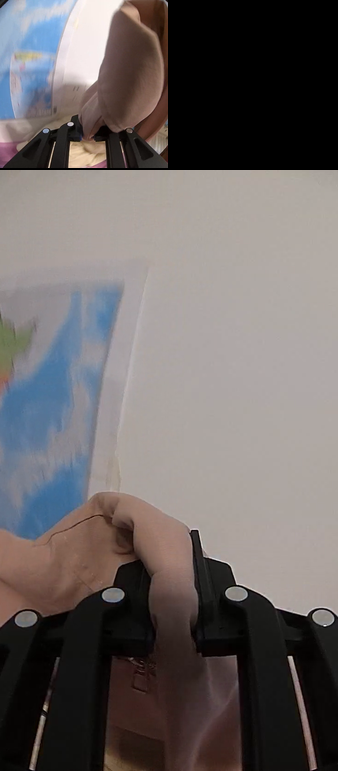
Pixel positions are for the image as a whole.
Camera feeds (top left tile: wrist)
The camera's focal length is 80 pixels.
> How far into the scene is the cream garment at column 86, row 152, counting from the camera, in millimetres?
Approx. 184mm.
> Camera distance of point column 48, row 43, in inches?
Approx. 6.2in.
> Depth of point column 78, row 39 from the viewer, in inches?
Approx. 8.1in.
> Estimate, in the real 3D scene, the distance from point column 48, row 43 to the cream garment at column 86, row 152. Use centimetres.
Approx. 32.9cm.
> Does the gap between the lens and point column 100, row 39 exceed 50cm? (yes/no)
No.
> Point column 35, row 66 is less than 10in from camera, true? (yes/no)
Yes.
